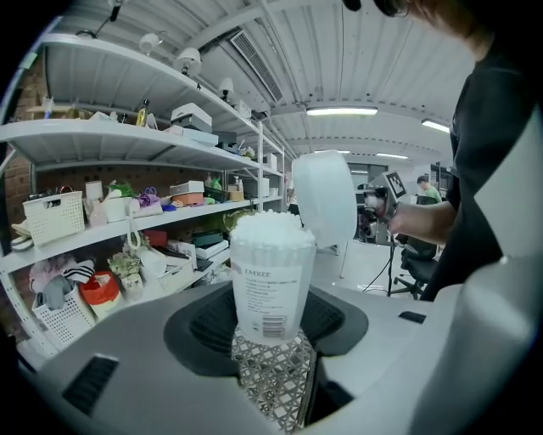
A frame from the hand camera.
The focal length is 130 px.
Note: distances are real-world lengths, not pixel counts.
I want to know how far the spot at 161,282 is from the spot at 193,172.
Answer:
46.3 inches.
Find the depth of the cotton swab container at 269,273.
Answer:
2.5 inches.
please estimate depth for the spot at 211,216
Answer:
55.2 inches.
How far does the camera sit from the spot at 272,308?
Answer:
2.8 inches.
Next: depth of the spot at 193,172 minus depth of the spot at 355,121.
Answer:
-38.8 inches.
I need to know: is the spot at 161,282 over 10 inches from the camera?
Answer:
Yep.
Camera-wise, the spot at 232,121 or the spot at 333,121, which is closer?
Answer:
The spot at 232,121.
